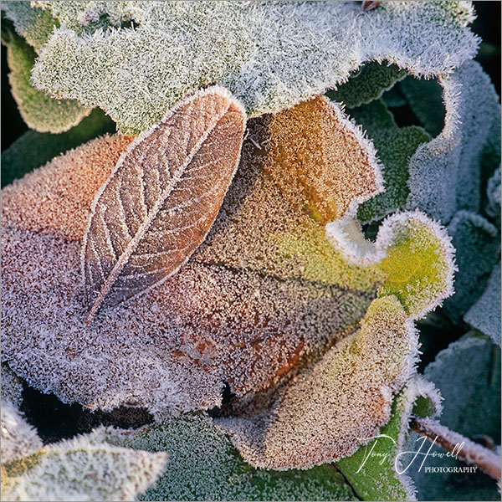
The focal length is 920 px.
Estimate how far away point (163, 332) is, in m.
0.237
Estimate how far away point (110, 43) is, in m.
0.236
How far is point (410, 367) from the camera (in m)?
0.233
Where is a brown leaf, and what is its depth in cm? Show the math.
Pixel: (162, 197)
Edges: (89, 321), (229, 95)
Span in pixels = √((229 - 89)² + (321 - 95)²) = 266 px
Physical span ≈ 6.7 cm
Depth = focal length × physical span / span in pixels = 920 × 6.7 / 266 = 23.2 cm
